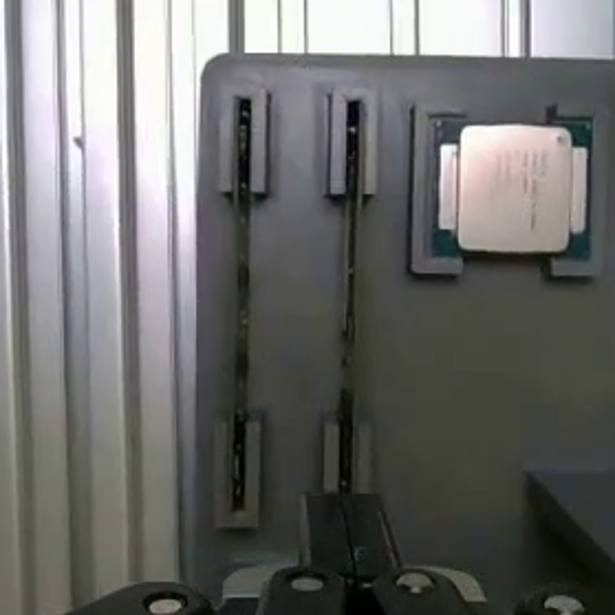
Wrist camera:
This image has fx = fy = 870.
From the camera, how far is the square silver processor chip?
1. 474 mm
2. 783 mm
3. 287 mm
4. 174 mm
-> 3
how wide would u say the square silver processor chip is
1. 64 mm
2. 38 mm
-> 2
